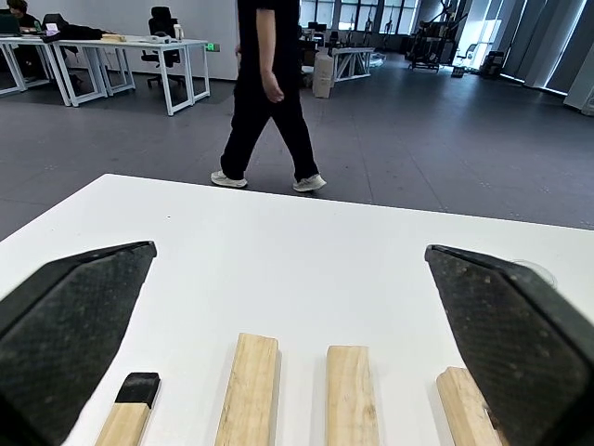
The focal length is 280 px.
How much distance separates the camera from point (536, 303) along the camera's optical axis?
0.055 metres

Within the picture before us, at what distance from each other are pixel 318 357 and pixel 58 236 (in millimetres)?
382

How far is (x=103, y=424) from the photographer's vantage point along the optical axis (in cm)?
21.0

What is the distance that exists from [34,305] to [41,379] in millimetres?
13

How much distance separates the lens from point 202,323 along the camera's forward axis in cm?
29.0

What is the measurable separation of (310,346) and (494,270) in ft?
0.769

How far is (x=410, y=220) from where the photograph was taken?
463mm

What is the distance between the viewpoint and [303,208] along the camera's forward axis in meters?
0.478

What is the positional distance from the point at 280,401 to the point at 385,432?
85 millimetres

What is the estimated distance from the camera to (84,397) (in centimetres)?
6.5

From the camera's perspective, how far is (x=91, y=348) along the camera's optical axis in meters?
0.066

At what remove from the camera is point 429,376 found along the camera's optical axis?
0.258 metres

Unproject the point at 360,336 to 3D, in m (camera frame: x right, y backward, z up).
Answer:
(0.066, -0.288, -0.102)

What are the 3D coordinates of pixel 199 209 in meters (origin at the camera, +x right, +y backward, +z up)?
(-0.159, -0.460, 0.046)

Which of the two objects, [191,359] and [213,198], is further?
[213,198]

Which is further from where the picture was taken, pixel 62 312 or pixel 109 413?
pixel 109 413

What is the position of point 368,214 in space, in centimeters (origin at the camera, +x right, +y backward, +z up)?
(12.1, -47.3, 3.9)

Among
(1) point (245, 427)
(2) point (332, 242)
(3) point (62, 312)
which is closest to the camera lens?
(3) point (62, 312)

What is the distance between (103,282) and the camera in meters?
0.072

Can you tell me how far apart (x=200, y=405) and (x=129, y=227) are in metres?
0.292

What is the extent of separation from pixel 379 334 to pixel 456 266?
0.768ft

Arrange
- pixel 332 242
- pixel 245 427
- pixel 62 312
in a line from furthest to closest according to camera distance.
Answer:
pixel 332 242
pixel 245 427
pixel 62 312

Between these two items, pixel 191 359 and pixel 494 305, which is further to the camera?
pixel 191 359
